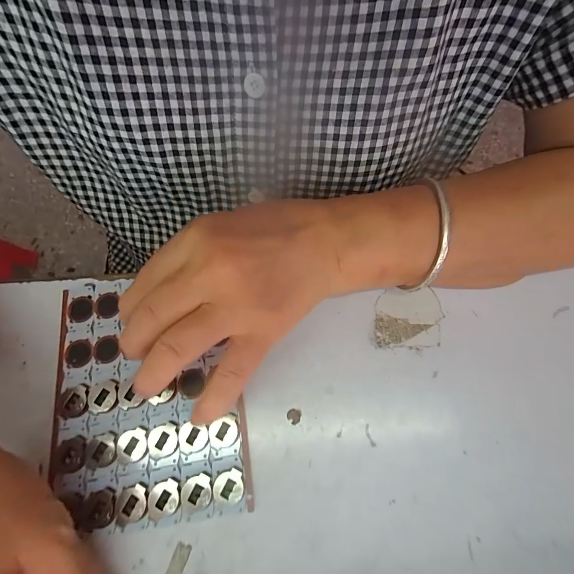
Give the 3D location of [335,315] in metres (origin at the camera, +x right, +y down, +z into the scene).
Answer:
(0.033, 0.019, 0.213)

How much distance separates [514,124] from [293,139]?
0.209 meters

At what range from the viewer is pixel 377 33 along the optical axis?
6.40 inches

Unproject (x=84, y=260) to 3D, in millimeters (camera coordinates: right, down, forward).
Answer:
(-682, -89, 1063)

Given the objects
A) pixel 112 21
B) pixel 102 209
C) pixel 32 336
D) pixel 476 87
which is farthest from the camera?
pixel 102 209

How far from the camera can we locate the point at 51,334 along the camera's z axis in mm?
212

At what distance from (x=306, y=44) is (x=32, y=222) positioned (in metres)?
1.328

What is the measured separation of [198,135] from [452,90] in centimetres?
15.6

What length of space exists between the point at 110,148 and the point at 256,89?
9.7cm

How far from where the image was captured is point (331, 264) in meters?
0.173

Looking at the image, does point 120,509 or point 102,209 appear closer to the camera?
point 120,509

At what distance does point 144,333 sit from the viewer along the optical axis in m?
0.161

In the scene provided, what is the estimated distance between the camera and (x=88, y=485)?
0.599 feet

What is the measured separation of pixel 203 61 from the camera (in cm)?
17.6

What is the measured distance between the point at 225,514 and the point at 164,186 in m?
0.210

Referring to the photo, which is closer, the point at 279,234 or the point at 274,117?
the point at 279,234

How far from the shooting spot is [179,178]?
215mm

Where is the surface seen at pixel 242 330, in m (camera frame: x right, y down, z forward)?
(-0.022, 0.022, 0.157)

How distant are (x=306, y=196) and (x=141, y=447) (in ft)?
0.646

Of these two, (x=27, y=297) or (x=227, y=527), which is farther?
(x=27, y=297)

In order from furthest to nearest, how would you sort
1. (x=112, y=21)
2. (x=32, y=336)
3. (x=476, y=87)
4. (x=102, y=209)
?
(x=102, y=209) > (x=32, y=336) > (x=476, y=87) > (x=112, y=21)

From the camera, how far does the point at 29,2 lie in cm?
14.7

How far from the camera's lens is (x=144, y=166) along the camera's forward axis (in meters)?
0.207
